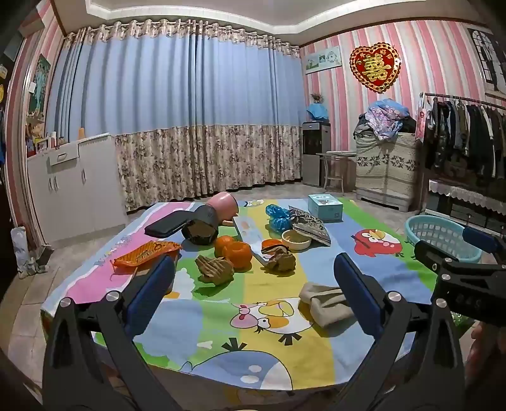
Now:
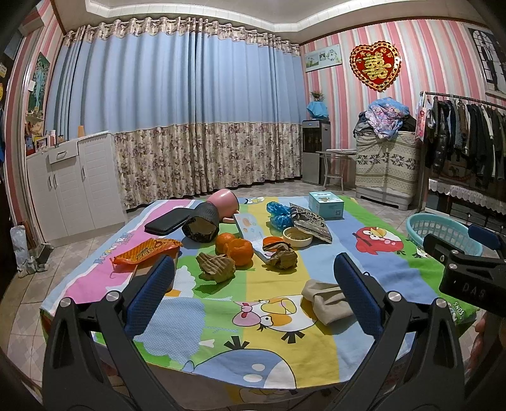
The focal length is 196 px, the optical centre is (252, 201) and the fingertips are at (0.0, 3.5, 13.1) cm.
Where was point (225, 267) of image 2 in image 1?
[223, 269]
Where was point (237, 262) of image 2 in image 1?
[236, 264]
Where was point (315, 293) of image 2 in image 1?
[312, 296]
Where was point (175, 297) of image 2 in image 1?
[174, 299]
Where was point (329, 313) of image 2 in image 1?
[326, 316]
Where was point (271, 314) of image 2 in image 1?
[268, 316]
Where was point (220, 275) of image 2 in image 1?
[219, 278]
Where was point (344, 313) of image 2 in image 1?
[341, 315]
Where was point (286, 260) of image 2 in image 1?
[284, 263]
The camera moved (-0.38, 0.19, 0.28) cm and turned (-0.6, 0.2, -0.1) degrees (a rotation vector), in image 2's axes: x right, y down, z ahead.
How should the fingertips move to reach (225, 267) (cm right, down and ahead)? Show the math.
Match in image 1: (223, 269)
Lens distortion: small
Corrected for the turn = (223, 269) rotated by (0.6, -0.2, 0.1) degrees = (222, 267)
Shift in x = 222 − 225 = -3 px, too small to triangulate
Depth by eye ≈ 26.5 cm
Right of the camera ≈ -3.9 cm
Down from the camera ≈ 9.4 cm
Offset = (right, down, depth) − fingertips = (-3.9, 9.4, 26.5) − (0.0, 3.5, 13.1) = (-3.9, 5.9, 13.4) cm
Would the fingertips close on that exact spot? no
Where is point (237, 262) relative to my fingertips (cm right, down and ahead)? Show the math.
Match in image 1: (236, 264)
Lens distortion: small
Corrected for the turn = (236, 264) rotated by (0.6, -0.2, 0.1) degrees = (235, 262)
Shift in x = 235 − 237 = -2 px, too small to triangulate
Depth by eye ≈ 30.5 cm
Right of the camera ≈ -2.4 cm
Down from the camera ≈ 9.9 cm
Offset = (right, down, depth) − fingertips = (-2.4, 9.9, 30.5) − (0.0, 3.5, 13.1) = (-2.4, 6.4, 17.4) cm
Would the fingertips close on that exact spot? no
